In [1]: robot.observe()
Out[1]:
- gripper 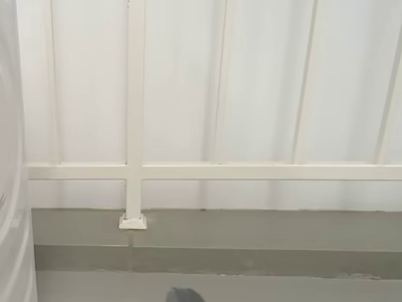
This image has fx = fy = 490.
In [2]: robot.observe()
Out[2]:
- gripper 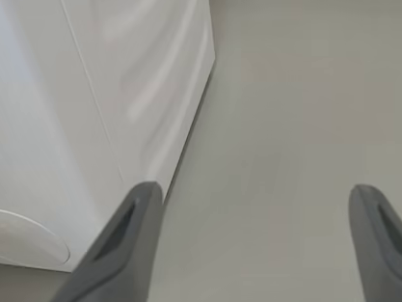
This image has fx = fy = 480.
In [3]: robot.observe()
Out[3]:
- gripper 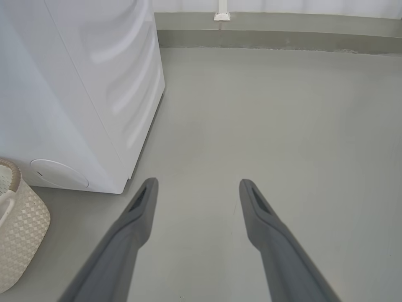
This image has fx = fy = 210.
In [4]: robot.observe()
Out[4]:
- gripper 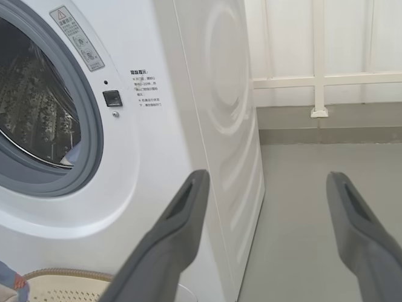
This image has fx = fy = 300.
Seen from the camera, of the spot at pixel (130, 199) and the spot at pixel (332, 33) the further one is the spot at pixel (332, 33).
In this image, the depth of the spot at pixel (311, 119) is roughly 104.5 centimeters.
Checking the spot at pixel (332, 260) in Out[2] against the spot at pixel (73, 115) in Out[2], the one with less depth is the spot at pixel (73, 115) in Out[2].
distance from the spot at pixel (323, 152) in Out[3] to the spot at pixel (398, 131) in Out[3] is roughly 21.3 centimeters
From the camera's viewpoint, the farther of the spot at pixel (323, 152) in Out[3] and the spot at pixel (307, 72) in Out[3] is the spot at pixel (307, 72) in Out[3].
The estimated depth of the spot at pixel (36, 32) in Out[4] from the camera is 39.0 centimeters.
